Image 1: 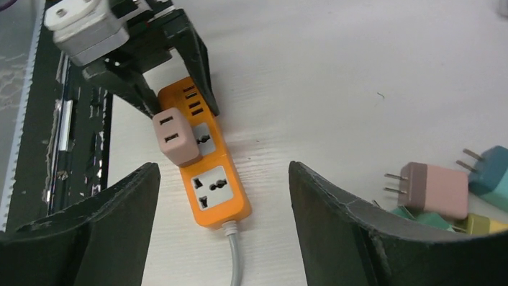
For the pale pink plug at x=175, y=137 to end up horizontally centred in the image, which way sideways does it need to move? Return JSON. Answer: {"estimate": "right"}
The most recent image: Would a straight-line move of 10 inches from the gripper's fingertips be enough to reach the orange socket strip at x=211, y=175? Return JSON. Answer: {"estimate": true}
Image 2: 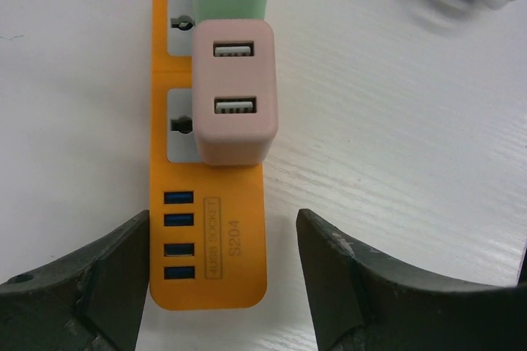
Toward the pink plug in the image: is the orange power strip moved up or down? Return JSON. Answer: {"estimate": "up"}
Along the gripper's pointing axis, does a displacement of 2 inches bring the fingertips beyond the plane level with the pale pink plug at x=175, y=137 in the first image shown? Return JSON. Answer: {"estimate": false}
